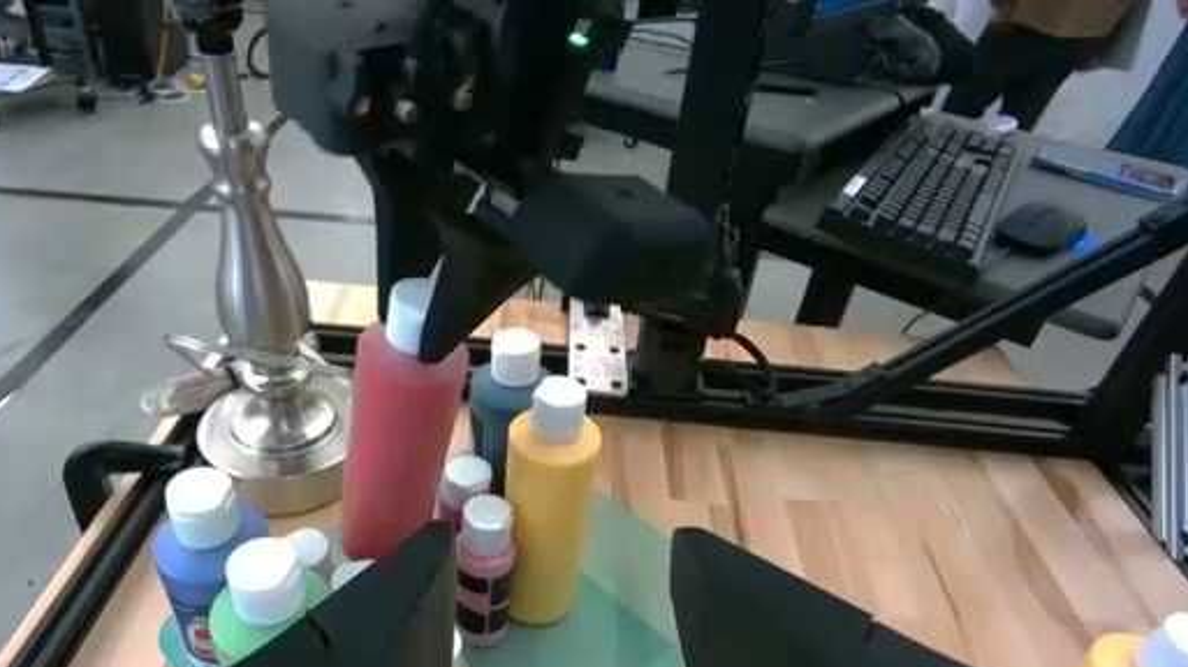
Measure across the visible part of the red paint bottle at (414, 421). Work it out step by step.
Real size ≈ 4.8 cm
Opposite edges: (349, 414), (453, 426)
Apparent size = sqrt((453 - 349)^2 + (426 - 414)^2) = 105 px
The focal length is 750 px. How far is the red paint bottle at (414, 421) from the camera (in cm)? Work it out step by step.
Distance = focal length * real size / apparent size = 750 * 4.8 / 105 = 34.3 cm
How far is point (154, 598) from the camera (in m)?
0.467
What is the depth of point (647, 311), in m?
0.602
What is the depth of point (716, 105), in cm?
49.6
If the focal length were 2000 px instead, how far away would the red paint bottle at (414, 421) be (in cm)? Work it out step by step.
Distance = focal length * real size / apparent size = 2000 * 4.8 / 105 = 91.4 cm
